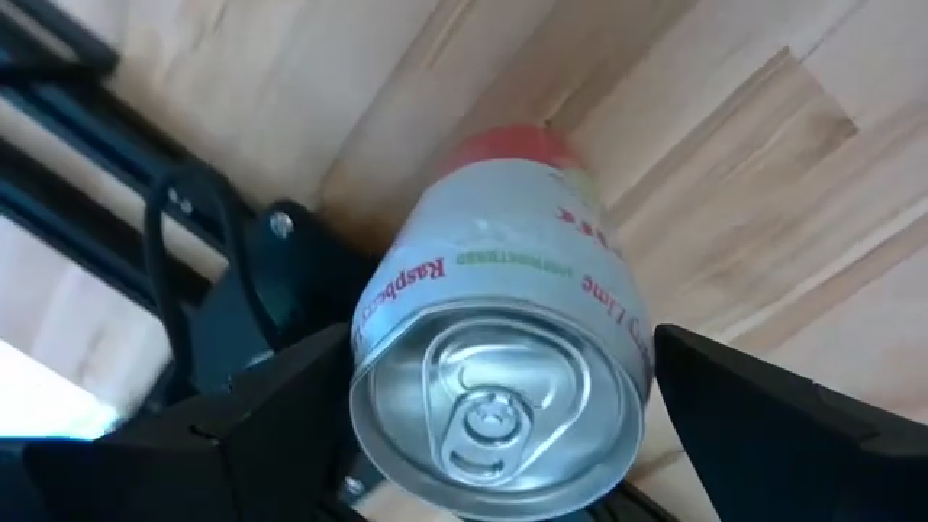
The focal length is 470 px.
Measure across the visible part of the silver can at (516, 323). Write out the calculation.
Physical span ~ 5.8 cm
Edge pixels: (354, 323), (647, 323)
Apparent span = 647 - 354 = 293 px
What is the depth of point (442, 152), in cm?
19.0
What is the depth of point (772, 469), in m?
0.071
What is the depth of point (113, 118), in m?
0.191
